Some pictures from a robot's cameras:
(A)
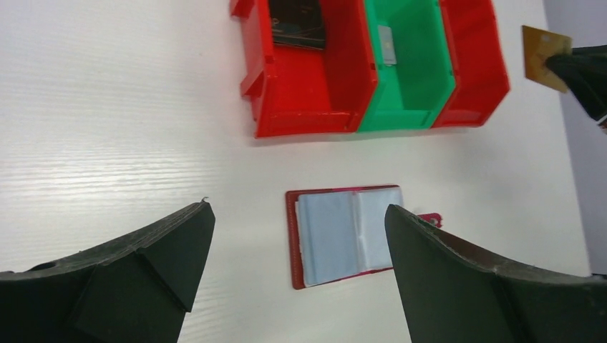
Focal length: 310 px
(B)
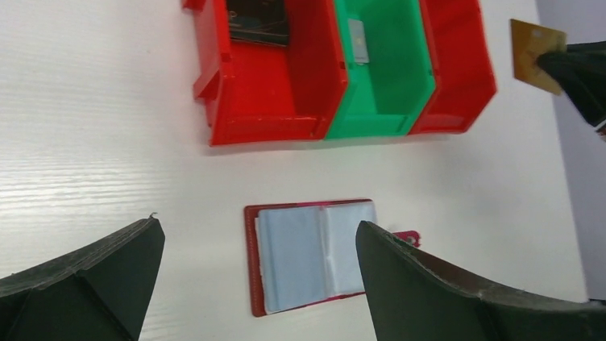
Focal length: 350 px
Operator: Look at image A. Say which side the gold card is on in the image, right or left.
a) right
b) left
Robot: a
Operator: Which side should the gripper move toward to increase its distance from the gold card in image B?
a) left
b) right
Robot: a
